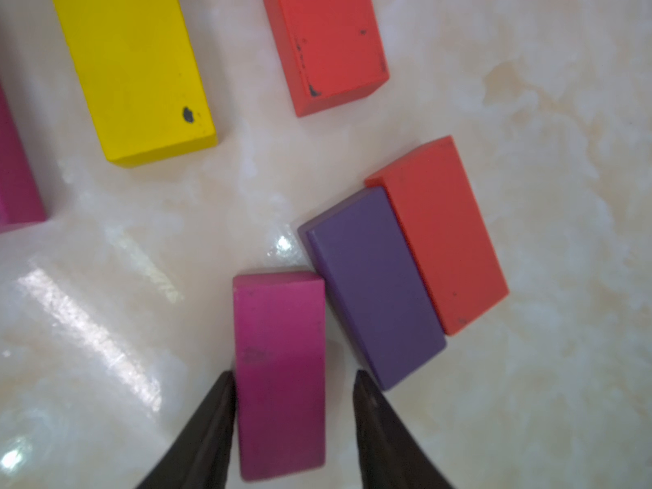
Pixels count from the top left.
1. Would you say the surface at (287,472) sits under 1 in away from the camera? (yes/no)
No.
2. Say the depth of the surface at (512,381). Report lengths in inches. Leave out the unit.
5.5
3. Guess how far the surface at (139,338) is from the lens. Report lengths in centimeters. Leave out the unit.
8.4
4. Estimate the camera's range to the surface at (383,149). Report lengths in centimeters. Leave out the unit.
10.6
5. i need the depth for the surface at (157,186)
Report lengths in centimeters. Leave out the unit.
8.1
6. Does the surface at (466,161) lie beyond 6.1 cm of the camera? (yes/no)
Yes.
